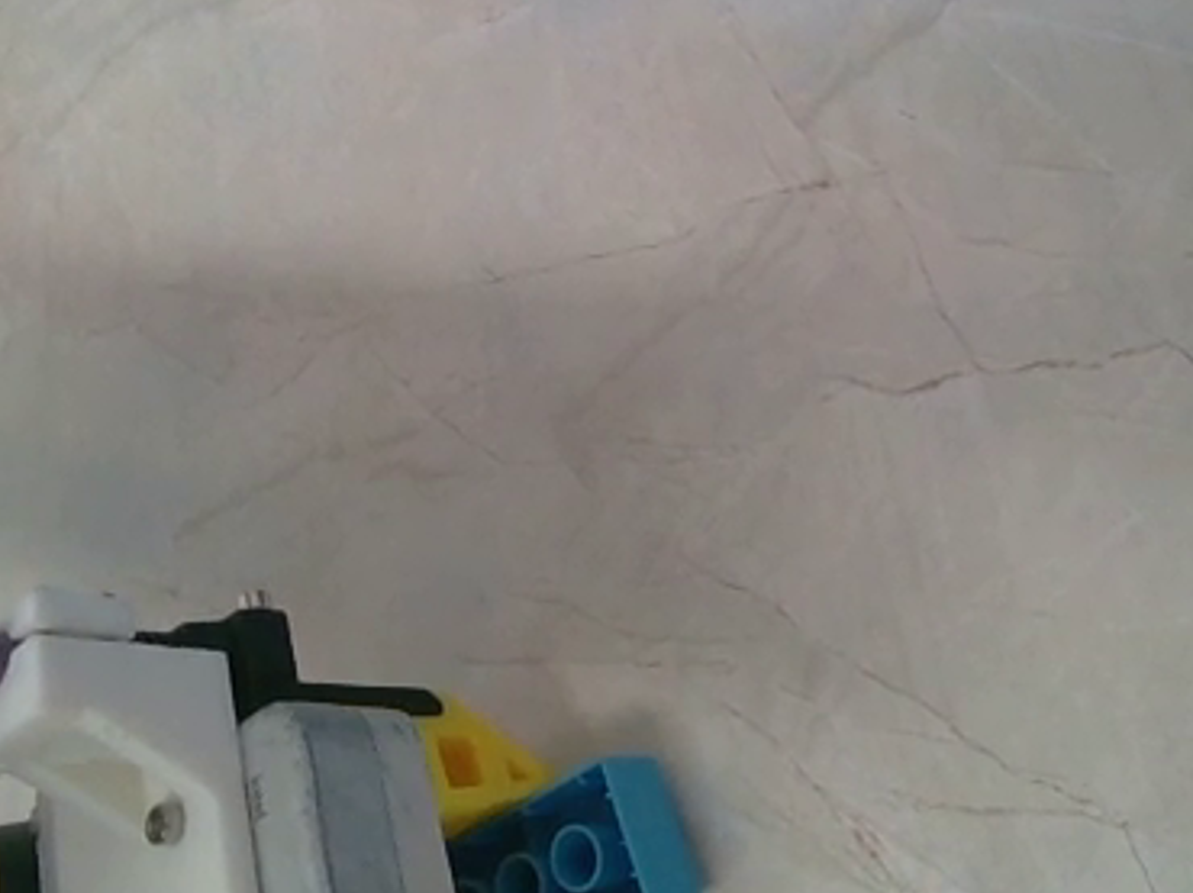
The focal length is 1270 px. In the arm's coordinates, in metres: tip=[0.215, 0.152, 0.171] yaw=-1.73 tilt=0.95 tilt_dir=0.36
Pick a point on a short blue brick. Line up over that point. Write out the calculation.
Short blue brick: at (594, 859)
Spot straight below the gripper: (1138, 798)
Error right in the image ~ -0.104 m
Error up in the image ~ -0.012 m
Image right, in the arm's axes = (cos(yaw), sin(yaw)) = (cos(-1.73), sin(-1.73)) = (-0.159, -0.987)
Image up, in the arm's axes = (-sin(yaw), cos(yaw)) = (0.987, -0.159)
Move = error right * image right + error up * image up = -0.104 * (-0.159, -0.987) + (-0.012) * (0.987, -0.159) = (0.005, 0.105) m
Target = tip + move = (0.215, 0.152) + (0.005, 0.105) = (0.220, 0.257) m
Length of the move = sqrt(0.005**2 + 0.105**2) = 0.105 m
Lined up before the move (within 0.02 m)? 0.105 >= 0.02, so no
